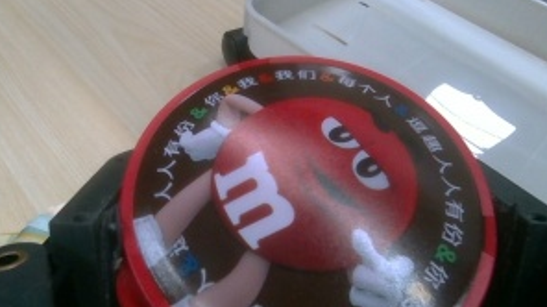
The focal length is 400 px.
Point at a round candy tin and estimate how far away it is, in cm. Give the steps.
Pixel: (305, 208)
Opposite edges: (121, 210), (490, 210)
Apparent span = 490 - 121 = 369 px
True span ≈ 6.7 cm
Depth = focal length * true span / apparent span = 400 * 6.7 / 369 = 7.3 cm
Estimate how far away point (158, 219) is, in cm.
7.1
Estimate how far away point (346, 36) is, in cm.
32.9
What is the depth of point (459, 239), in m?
0.070
